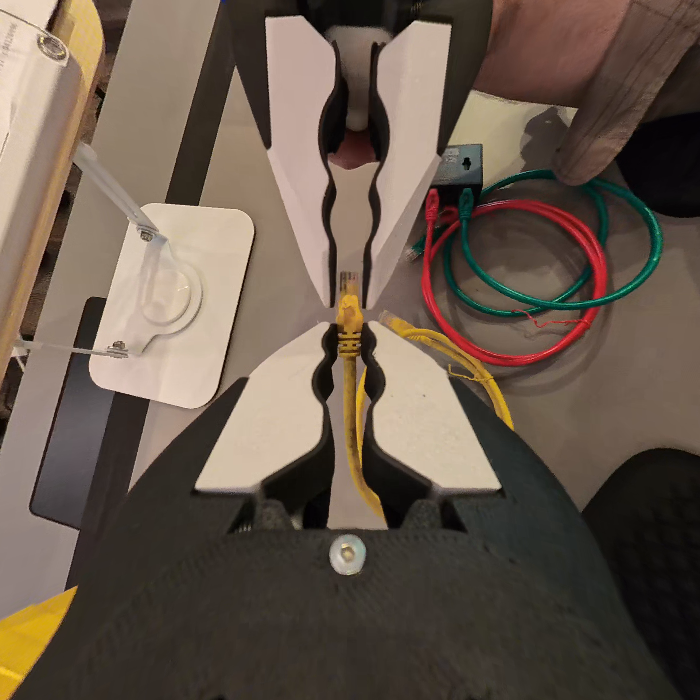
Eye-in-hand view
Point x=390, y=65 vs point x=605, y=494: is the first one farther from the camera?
No.

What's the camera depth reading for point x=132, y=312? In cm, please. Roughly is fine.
34 centimetres.

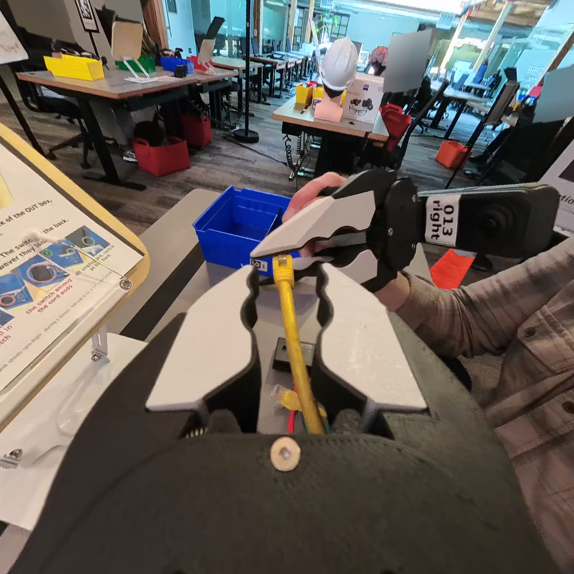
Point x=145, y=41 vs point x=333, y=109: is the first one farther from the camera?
Yes.

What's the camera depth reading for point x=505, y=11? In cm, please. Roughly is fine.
468 centimetres.

